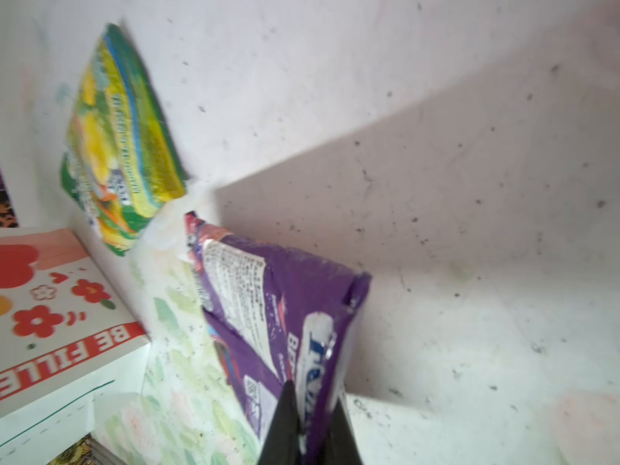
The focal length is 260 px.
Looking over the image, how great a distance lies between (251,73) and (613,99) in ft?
0.501

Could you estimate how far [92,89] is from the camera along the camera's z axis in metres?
0.200

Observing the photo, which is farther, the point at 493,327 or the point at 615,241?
the point at 493,327

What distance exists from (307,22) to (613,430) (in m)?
0.203

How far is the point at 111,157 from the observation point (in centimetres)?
19.8

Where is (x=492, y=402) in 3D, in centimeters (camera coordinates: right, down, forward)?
(8.2, 7.2, 11.4)

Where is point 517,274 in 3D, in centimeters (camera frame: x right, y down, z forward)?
(8.2, 1.6, 10.2)

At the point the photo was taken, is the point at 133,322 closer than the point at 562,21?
No

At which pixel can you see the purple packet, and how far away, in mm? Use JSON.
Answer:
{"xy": [274, 305], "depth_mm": 96}

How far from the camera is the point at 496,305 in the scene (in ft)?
0.354

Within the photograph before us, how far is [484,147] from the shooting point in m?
0.102

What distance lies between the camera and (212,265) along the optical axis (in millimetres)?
135

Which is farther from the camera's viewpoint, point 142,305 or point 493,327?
point 142,305

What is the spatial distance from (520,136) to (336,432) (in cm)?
11.0

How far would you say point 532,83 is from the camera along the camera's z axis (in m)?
0.092

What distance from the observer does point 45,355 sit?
22.8cm

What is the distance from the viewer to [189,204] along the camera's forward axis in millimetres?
208

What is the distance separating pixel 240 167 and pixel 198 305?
12.6cm
